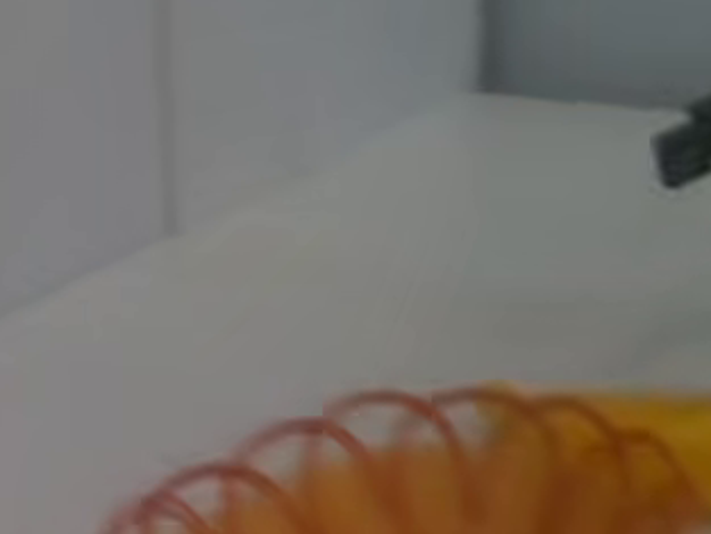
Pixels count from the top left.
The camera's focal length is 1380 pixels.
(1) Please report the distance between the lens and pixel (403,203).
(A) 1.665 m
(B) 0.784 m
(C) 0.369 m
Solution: (B) 0.784 m
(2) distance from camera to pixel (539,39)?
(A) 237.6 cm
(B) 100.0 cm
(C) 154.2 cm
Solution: (B) 100.0 cm
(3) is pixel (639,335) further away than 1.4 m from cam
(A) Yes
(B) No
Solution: (B) No
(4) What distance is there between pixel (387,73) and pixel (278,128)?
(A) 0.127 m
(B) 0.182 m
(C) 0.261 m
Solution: (A) 0.127 m
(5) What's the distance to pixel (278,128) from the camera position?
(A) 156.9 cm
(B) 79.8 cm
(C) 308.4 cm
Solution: (B) 79.8 cm
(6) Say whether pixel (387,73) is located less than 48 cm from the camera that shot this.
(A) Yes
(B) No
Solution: (B) No
